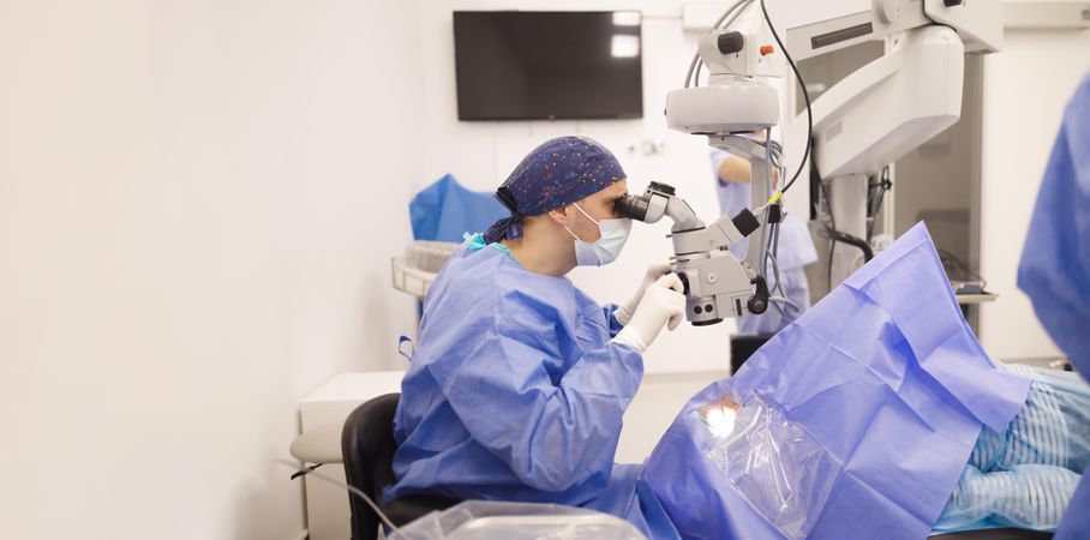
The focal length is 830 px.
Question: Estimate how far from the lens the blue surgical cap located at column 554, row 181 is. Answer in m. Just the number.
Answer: 1.563

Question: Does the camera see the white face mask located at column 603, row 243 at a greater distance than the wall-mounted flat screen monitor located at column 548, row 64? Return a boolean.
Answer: False

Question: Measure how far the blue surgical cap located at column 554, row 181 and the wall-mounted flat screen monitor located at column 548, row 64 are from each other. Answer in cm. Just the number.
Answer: 267.2

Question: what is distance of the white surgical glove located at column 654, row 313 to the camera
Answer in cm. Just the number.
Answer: 150.8

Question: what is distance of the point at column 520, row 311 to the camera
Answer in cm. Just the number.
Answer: 142.4

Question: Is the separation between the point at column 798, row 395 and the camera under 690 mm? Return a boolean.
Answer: False

